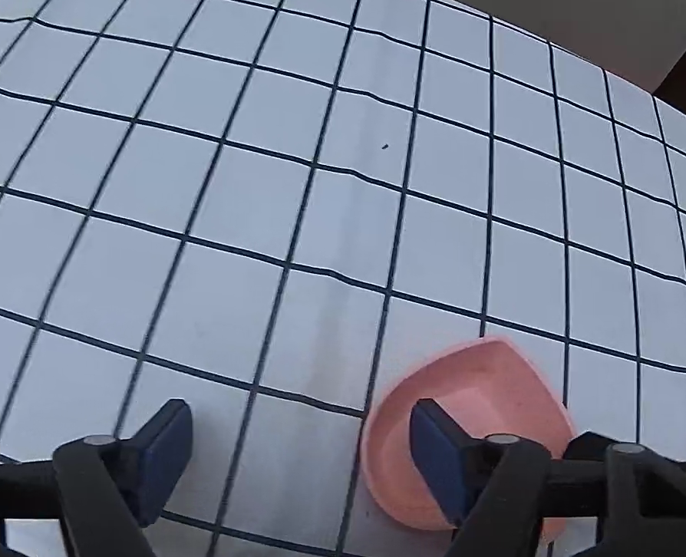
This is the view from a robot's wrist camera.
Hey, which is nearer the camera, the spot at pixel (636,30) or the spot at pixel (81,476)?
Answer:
the spot at pixel (81,476)
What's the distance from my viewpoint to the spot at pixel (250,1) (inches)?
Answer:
10.7 inches
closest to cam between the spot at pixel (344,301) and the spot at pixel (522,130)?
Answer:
the spot at pixel (344,301)
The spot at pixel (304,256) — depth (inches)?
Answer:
8.3 inches
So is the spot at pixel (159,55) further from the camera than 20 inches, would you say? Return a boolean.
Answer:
false
